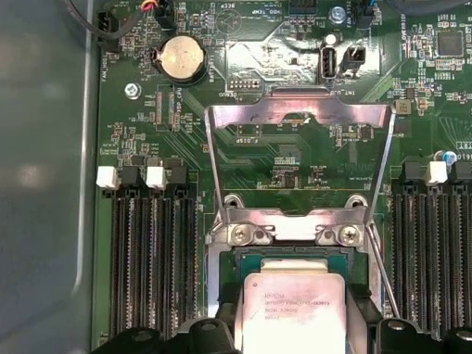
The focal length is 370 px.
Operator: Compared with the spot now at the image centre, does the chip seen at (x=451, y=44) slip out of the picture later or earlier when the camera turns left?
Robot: earlier
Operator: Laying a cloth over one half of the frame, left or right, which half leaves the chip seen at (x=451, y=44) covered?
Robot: right
